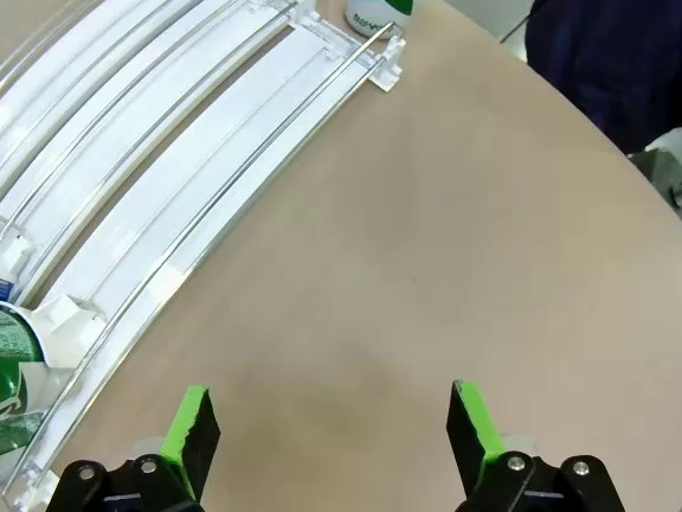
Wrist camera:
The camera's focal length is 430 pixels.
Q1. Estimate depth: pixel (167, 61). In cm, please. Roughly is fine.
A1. 26 cm.

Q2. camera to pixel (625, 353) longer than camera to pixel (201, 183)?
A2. Yes.

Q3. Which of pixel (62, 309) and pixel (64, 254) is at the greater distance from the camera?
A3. Pixel (64, 254).

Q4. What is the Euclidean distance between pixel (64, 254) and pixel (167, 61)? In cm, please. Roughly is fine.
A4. 15 cm.

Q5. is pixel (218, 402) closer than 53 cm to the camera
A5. Yes.

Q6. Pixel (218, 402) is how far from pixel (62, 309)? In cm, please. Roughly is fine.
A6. 10 cm.

